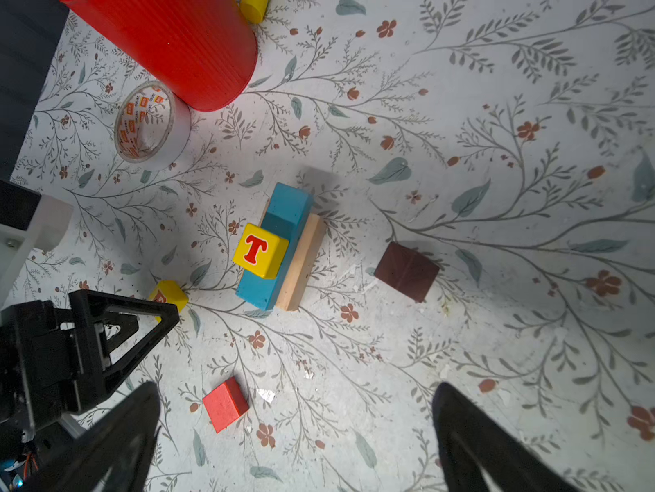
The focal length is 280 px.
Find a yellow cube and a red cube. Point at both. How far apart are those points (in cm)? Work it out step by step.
Yellow cube: pixel (260, 253), depth ≈ 19.1 cm
Red cube: pixel (224, 402), depth ≈ 23.9 cm
Offset across the image ≈ 12.8 cm
Depth offset = 23.9 - 19.1 = 4.8 cm
Straight-line distance = √(offset across the image² + depth offset²) = √(12.8² + 4.8²) = 13.7 cm
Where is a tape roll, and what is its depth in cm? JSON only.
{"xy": [153, 117], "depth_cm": 33.8}
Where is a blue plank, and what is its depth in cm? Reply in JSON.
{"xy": [284, 219], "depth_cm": 21.0}
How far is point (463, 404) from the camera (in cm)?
8.3
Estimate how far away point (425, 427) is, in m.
0.198
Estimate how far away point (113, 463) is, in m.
0.066
